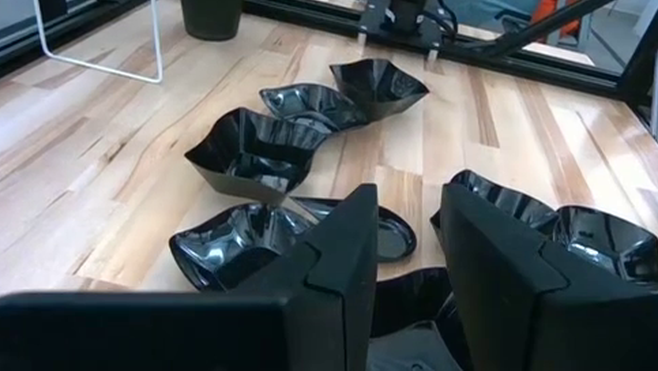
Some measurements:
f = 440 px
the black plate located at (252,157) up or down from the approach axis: Down.
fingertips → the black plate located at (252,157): 12 in.
